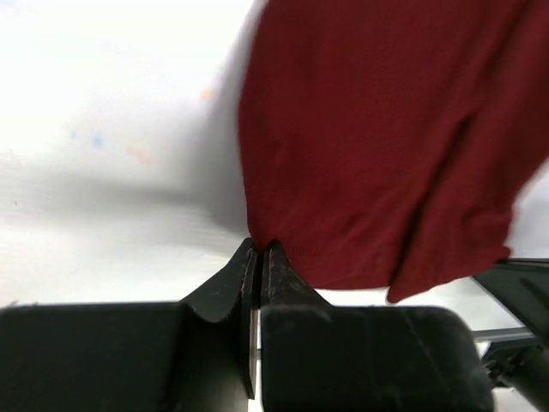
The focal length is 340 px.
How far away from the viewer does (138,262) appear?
17.1 centimetres

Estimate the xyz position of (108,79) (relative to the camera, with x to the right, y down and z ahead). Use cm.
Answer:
(-6.5, -5.1, 12.8)

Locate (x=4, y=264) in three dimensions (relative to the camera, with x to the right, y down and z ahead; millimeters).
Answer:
(-121, 24, 147)

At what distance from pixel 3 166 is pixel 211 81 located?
0.088 meters

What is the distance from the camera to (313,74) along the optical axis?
0.494 feet

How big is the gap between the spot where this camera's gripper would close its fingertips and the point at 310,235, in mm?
50

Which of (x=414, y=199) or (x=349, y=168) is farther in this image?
(x=414, y=199)

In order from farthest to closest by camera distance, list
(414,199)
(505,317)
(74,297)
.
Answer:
(505,317)
(414,199)
(74,297)

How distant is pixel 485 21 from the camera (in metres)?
0.171

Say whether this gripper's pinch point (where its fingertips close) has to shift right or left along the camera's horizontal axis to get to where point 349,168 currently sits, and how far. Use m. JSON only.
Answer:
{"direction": "right", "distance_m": 0.045}

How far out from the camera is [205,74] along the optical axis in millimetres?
140

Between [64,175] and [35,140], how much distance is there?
0.055 ft

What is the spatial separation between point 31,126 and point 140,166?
42 mm

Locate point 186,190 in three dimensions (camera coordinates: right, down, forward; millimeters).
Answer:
(-44, -10, 163)

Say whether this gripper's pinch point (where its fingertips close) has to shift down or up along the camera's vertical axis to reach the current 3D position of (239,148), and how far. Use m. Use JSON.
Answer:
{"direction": "up", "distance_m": 0.046}

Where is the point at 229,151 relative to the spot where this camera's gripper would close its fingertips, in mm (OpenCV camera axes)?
(-17, -45, 12)

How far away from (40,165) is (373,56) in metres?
0.153

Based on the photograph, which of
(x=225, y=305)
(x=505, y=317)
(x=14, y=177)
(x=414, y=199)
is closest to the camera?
(x=225, y=305)

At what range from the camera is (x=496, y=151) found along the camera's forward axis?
0.218 m

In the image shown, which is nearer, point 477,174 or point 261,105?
point 261,105

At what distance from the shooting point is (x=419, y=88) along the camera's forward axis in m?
0.175

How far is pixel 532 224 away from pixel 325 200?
0.236 metres

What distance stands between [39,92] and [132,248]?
0.078 metres

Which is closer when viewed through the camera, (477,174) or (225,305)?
(225,305)

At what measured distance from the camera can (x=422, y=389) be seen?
1.12 inches

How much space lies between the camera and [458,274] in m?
0.261

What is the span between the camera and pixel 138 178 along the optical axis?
0.151m
